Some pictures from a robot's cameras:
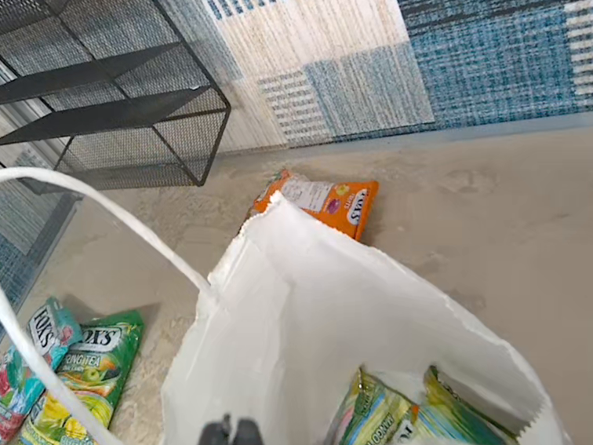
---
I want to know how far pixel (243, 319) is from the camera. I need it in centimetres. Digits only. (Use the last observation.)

27.4

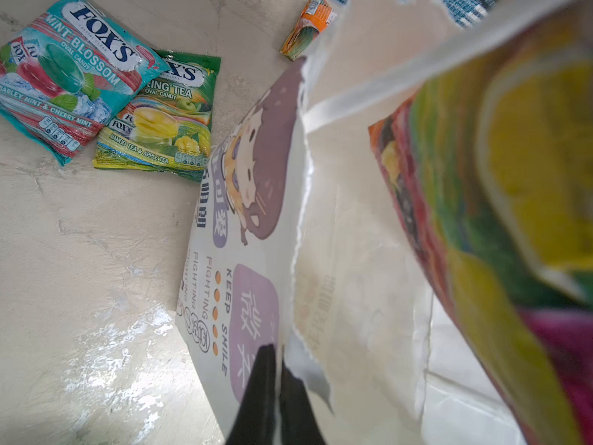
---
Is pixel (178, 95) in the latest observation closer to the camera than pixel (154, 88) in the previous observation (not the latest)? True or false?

True

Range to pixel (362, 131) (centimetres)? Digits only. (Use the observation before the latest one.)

69.0

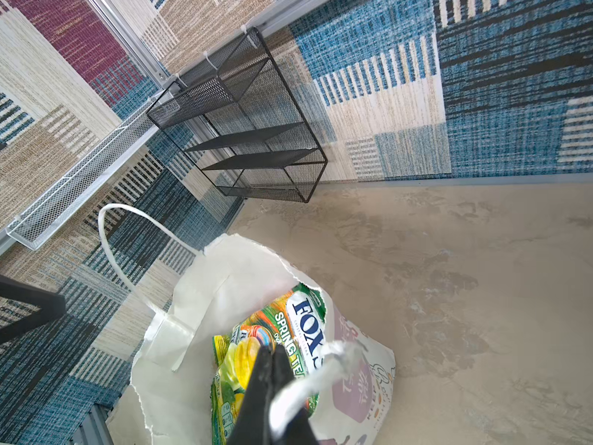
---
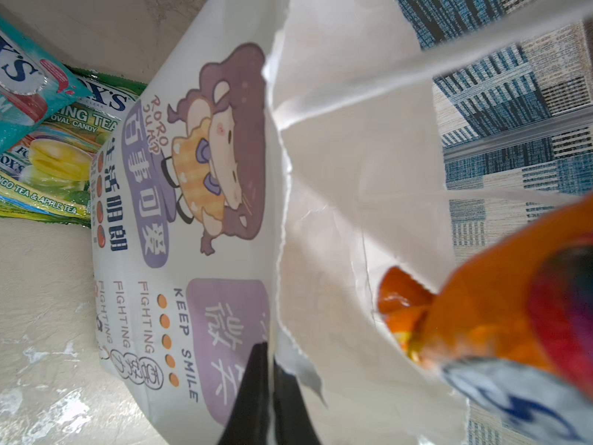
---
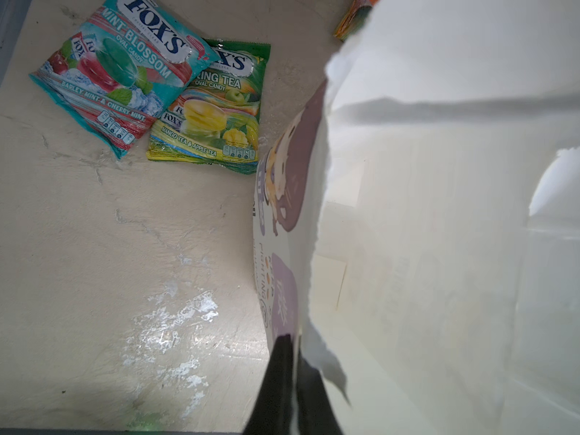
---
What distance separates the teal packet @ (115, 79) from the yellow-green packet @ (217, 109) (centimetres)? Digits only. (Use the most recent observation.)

11.0

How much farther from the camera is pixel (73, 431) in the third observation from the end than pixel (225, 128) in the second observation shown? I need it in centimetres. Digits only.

21.5

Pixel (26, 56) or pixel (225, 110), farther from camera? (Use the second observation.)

pixel (225, 110)

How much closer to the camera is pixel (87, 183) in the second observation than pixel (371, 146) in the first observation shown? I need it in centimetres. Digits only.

38.2

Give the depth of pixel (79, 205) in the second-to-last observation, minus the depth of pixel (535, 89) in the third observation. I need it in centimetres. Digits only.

-17.4

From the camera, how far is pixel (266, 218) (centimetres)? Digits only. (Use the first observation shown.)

27.3

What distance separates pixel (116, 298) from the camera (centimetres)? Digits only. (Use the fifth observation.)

29.1

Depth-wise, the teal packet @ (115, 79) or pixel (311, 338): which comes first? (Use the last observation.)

pixel (311, 338)

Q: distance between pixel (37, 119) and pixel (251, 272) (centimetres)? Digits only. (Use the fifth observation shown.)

29.6

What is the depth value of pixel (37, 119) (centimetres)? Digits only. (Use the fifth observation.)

27.4

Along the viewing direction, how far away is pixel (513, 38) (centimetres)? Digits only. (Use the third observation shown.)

35.8

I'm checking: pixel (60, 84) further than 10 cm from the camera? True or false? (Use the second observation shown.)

True

